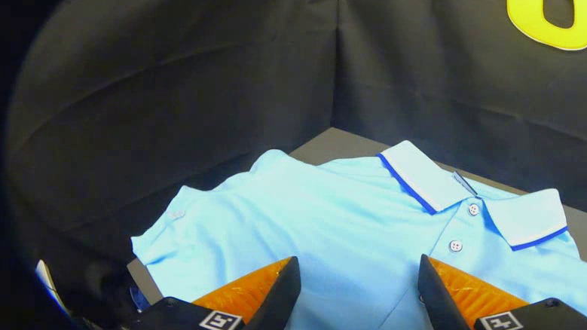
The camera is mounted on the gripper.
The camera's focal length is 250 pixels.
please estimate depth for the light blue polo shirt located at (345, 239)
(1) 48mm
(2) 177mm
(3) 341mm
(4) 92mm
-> (2) 177mm
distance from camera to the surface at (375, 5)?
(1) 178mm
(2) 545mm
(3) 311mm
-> (2) 545mm
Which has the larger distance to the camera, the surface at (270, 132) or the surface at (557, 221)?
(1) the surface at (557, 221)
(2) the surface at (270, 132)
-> (2) the surface at (270, 132)
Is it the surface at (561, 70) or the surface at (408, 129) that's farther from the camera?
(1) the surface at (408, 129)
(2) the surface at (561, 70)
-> (1) the surface at (408, 129)
